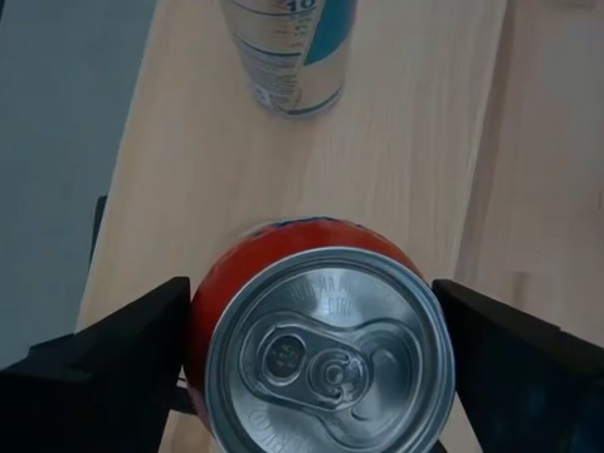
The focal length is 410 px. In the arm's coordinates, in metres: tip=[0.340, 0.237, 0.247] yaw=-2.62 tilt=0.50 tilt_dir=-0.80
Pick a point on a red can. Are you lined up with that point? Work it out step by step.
Red can: pixel (312, 340)
Spot straight below the gripper: (322, 301)
Offset right in the picture ~ -0.001 m
Offset up in the picture ~ -0.008 m
Picture right, in the arm's axes = (cos(yaw), sin(yaw)) = (cos(-2.62), sin(-2.62)) = (-0.867, -0.498)
Picture up, in the arm's axes = (-sin(yaw), cos(yaw)) = (0.498, -0.867)
Move = offset right * picture right + offset up * picture up = -0.001 * (-0.867, -0.498) + (-0.008) * (0.498, -0.867) = (-0.003, 0.007) m
Target = tip + move = (0.340, 0.237) + (-0.003, 0.007) = (0.337, 0.244) m
Distance to move = sqrt((-0.003)**2 + 0.007**2) = 0.008 m
Lined up (within 0.02 m)? 0.008 < 0.02, so yes
